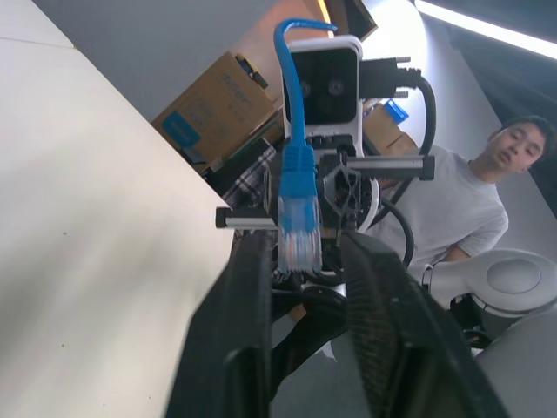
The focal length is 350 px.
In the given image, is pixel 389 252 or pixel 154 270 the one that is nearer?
pixel 389 252

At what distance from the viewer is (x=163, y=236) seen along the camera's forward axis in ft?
1.312

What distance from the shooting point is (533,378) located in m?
0.236

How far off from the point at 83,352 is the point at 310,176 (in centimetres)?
21.2

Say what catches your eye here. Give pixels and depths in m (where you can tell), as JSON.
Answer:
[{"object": "seated person", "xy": [452, 208]}, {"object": "plug", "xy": [298, 219], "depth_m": 0.105}]

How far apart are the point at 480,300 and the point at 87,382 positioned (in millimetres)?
319

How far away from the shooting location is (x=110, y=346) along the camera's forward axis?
0.808 ft

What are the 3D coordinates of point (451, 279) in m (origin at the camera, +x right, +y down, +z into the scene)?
(0.169, 0.068, 0.333)

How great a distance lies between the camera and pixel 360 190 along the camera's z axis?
173 mm

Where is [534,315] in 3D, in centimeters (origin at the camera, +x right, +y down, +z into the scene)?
(20.8, 8.6, 27.5)

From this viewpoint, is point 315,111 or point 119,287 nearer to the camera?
point 315,111

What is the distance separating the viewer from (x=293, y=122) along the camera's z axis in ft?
0.405

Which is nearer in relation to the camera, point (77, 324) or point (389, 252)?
point (389, 252)

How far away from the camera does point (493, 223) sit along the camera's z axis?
39.35 inches

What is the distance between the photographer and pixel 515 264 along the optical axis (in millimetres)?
307

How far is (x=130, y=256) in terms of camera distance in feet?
1.084

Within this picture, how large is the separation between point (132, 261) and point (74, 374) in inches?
4.96

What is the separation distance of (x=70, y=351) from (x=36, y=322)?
0.028 metres
